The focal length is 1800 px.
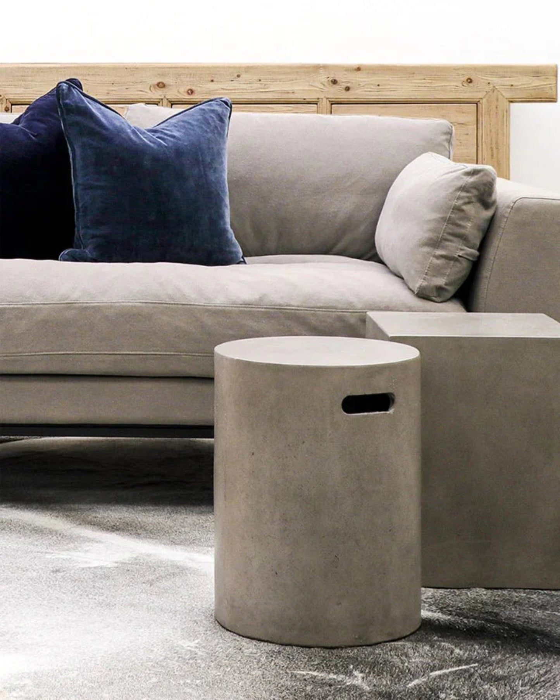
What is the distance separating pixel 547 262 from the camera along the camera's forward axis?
153 inches

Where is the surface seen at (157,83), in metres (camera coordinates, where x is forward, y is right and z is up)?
(7.76, -0.53, 1.15)

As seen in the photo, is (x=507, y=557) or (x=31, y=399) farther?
(x=31, y=399)

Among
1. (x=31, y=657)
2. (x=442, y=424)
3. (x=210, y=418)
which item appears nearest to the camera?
(x=31, y=657)

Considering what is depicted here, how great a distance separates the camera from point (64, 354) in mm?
3911

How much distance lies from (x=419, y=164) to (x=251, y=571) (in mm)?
2418

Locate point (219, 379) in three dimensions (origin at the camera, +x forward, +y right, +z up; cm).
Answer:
(279, -9, -5)

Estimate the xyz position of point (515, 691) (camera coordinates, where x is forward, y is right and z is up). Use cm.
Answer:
(237, 31, -45)

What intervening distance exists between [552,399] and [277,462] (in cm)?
66

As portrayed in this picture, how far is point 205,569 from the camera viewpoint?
3253mm

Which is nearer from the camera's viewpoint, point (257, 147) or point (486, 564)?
point (486, 564)

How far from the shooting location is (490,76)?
779 centimetres

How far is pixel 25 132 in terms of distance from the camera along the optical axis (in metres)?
4.82

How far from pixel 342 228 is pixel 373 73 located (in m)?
2.69

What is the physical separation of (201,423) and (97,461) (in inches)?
36.6

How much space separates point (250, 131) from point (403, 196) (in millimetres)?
1021

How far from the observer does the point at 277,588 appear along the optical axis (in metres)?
2.62

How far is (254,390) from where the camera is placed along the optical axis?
2648mm

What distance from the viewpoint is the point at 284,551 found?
261 centimetres

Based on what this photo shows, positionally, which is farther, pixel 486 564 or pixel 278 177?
pixel 278 177

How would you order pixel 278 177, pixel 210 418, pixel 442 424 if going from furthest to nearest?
pixel 278 177 → pixel 210 418 → pixel 442 424

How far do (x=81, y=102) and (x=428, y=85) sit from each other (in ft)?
11.2

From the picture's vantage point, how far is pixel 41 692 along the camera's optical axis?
2341mm
